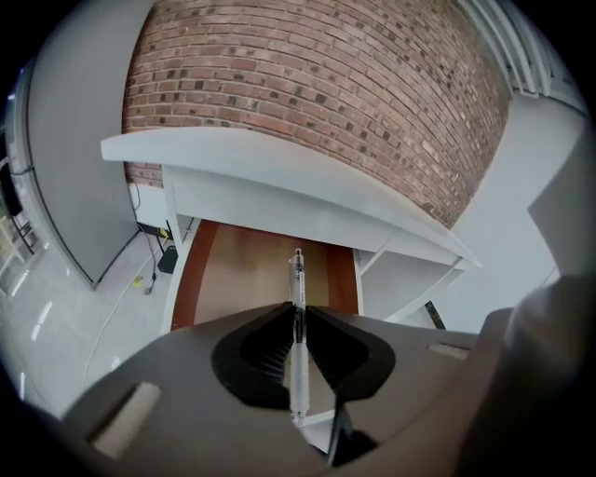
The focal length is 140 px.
Query: The open drawer at (x=239, y=270) or the point at (x=197, y=247), farther from camera?
Result: the open drawer at (x=239, y=270)
Query: In this picture, how far from the camera is the point at (x=349, y=125)?
Result: roughly 53.6 cm
Query: Depth ordering question: the point at (x=327, y=264) in front of the point at (x=315, y=229) relative to the camera? Write 1 for yes and 0 for no.
Result: 0
